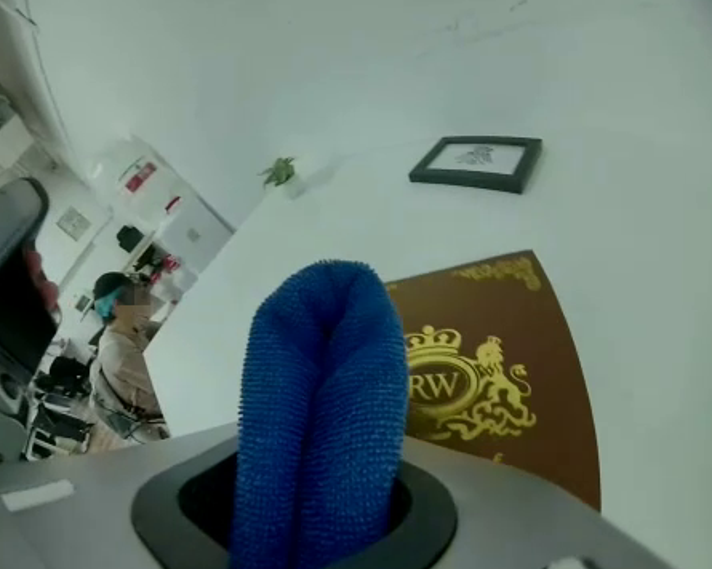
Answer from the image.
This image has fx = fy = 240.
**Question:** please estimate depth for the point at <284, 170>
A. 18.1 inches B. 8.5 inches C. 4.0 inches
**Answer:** A. 18.1 inches

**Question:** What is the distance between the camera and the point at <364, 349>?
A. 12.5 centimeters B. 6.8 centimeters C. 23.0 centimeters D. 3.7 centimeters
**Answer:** B. 6.8 centimeters

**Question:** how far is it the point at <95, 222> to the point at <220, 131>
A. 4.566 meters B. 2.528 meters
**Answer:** A. 4.566 meters

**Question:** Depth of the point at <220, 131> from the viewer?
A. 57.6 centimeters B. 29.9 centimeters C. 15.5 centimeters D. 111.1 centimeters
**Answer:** A. 57.6 centimeters

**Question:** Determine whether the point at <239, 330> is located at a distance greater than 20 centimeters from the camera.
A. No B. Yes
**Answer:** B. Yes

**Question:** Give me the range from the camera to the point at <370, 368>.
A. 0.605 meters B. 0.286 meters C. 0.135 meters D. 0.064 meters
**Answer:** D. 0.064 meters

